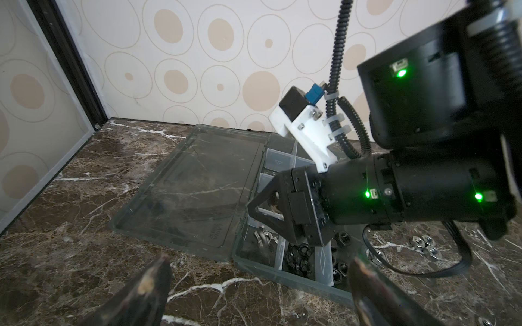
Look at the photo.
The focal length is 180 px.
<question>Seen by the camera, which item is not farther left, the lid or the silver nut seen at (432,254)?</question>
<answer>the silver nut</answer>
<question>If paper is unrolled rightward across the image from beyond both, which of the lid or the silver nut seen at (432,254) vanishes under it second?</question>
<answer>the silver nut</answer>
